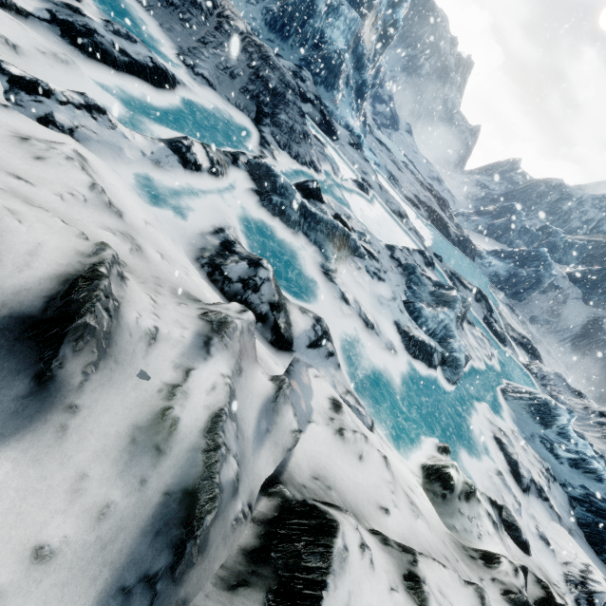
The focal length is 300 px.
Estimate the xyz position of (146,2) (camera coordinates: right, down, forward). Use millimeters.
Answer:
(-4682, -9007, 9113)

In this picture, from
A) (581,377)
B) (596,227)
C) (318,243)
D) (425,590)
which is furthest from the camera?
(596,227)

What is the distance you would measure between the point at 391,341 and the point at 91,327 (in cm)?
666

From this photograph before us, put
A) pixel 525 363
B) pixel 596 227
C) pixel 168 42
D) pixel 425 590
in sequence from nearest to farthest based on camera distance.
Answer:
pixel 425 590 < pixel 168 42 < pixel 525 363 < pixel 596 227

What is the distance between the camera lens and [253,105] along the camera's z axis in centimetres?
999

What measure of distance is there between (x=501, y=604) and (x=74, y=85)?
377 inches

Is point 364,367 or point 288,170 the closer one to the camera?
point 364,367

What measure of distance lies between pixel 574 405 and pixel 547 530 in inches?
513

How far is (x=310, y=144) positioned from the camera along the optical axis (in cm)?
1166

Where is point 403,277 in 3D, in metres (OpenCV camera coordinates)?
(3.60, -0.90, 10.92)

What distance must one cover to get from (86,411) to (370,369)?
5.49 metres

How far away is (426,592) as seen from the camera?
2.38 metres

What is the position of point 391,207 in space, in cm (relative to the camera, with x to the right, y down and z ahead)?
(514, -552, 1760)

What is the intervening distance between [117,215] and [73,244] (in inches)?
54.3

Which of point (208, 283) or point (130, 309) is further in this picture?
point (208, 283)

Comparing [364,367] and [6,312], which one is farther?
[364,367]

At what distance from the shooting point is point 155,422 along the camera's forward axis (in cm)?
216

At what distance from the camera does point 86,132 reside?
4.42 metres

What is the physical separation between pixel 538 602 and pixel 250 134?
40.0ft

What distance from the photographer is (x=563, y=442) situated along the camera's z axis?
10701mm

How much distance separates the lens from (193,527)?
191 cm

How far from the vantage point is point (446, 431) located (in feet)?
24.8

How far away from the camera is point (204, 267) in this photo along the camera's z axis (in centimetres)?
451
